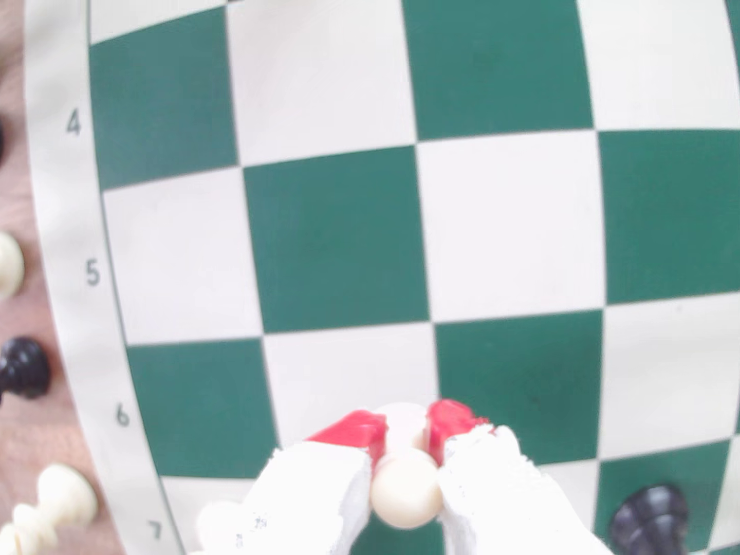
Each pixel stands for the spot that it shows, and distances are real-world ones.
* **d(pixel [61, 39], pixel [660, 83]):** 14.3 cm
* **pixel [660, 83] or pixel [333, 333] in front:** pixel [660, 83]
* **viewer distance to pixel [144, 261]:** 14.2 cm
* **pixel [628, 502] camera depth:** 13.5 cm
* **depth reading for pixel [277, 88]:** 12.9 cm
* **3D distance between pixel [144, 261] and pixel [628, 502]:** 13.1 cm
* **true distance pixel [272, 189] to pixel [277, 88]:** 2.2 cm
